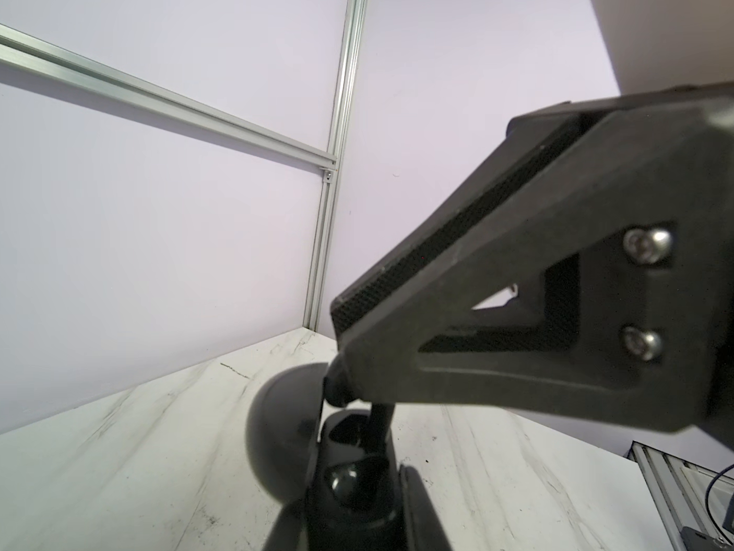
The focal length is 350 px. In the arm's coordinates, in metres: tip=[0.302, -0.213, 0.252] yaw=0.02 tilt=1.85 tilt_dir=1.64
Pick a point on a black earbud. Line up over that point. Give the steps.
Black earbud: at (380, 421)
Spot straight below the gripper: (360, 488)
Offset right in the picture ≈ 0.002 m
Offset up in the picture ≈ -0.002 m
Picture right, in the arm's axes = (cos(yaw), sin(yaw)) = (cos(0.02), sin(0.02)) = (1.000, 0.020)
Picture up, in the arm's axes = (-sin(yaw), cos(yaw)) = (-0.020, 1.000)
Move = offset right * picture right + offset up * picture up = 0.002 * (1.000, 0.020) + (-0.002) * (-0.020, 1.000) = (0.002, -0.002) m
New position = tip + move = (0.302, -0.213) + (0.002, -0.002) = (0.304, -0.215) m
Distance to move = sqrt(0.002^2 + (-0.002)^2) = 0.003 m
Lined up before moving (within 0.02 m)? 0.003 < 0.02, so yes
